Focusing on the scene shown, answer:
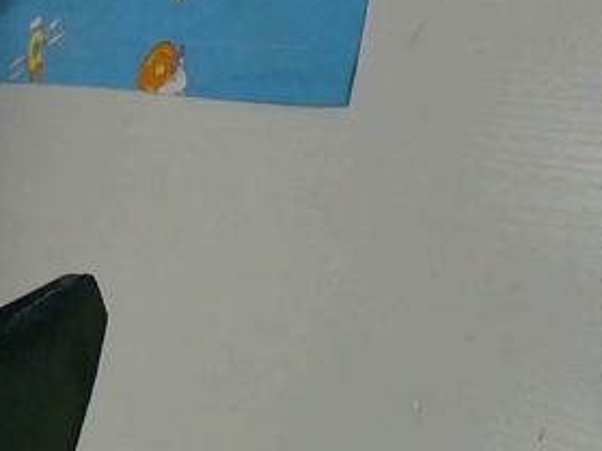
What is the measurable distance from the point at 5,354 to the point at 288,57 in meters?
0.299

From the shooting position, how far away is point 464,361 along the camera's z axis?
315mm

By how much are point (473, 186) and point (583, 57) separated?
0.062m

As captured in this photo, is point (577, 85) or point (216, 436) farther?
point (216, 436)

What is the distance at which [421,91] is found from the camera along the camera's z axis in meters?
0.338

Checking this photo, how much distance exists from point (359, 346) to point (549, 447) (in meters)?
0.091

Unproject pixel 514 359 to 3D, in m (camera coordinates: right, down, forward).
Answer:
(0.076, 0.047, 0.300)

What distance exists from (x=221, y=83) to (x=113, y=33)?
0.371 ft

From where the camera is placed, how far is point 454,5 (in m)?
0.329

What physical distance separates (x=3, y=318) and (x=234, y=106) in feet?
1.015

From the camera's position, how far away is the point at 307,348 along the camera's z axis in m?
0.373

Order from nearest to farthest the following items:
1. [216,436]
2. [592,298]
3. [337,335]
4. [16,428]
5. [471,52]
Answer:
[16,428] → [592,298] → [471,52] → [337,335] → [216,436]

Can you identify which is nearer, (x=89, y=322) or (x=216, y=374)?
(x=89, y=322)

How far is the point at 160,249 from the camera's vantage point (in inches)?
17.93

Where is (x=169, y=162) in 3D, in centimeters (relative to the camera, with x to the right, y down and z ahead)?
(-6.9, -3.4, 45.5)

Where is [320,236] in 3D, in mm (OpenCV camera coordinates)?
(9, 4, 372)

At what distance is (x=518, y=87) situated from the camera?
1.004ft

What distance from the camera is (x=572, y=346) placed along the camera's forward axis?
0.932ft

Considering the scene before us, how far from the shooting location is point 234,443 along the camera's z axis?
0.402 meters

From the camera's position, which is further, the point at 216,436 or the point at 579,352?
the point at 216,436

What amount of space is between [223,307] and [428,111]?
0.146 metres

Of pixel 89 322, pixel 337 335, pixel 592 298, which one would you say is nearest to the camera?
pixel 89 322

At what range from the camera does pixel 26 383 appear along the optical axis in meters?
0.121
